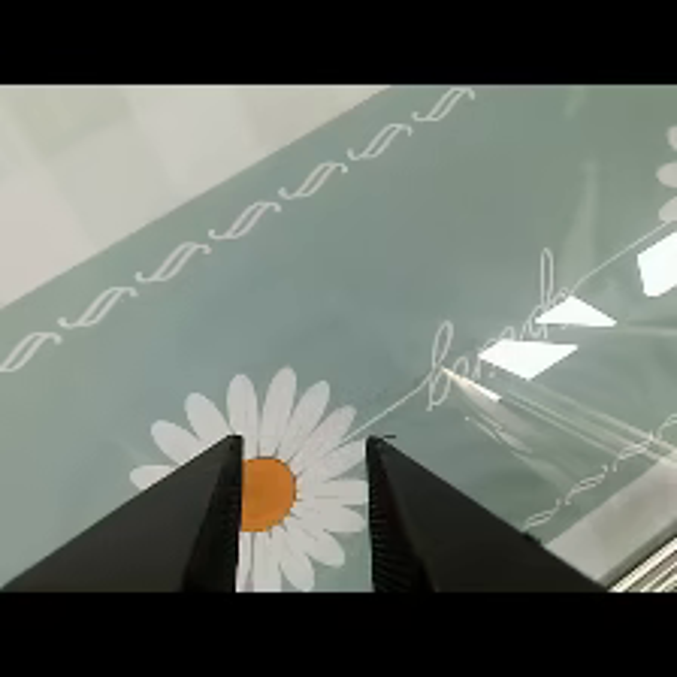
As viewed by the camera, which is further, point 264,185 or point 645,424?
point 645,424

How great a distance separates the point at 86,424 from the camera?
0.980 ft

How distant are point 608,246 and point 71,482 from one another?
0.286 metres

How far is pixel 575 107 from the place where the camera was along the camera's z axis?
0.349 m

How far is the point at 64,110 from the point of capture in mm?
268

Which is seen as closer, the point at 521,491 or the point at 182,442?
the point at 182,442

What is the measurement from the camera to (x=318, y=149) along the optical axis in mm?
307

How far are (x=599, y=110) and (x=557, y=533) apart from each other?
22.9 centimetres

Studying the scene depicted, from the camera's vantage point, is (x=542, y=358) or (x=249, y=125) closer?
(x=249, y=125)

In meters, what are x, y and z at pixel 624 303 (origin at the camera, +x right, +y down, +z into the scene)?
(0.165, -0.025, 0.389)

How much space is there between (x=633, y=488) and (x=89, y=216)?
1.105 feet

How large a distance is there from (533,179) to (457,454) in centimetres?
14.1

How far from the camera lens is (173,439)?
0.314m

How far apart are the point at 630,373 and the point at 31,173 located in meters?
0.319

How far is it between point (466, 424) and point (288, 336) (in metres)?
0.109

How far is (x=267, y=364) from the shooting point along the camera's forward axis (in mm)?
322

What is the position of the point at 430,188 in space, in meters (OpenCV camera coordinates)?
(0.053, -0.074, 0.331)

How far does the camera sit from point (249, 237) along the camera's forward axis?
0.306m

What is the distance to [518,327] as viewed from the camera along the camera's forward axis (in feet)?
1.203

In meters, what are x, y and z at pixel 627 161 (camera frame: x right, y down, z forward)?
(0.158, -0.096, 0.368)

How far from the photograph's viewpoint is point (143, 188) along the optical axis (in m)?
0.285
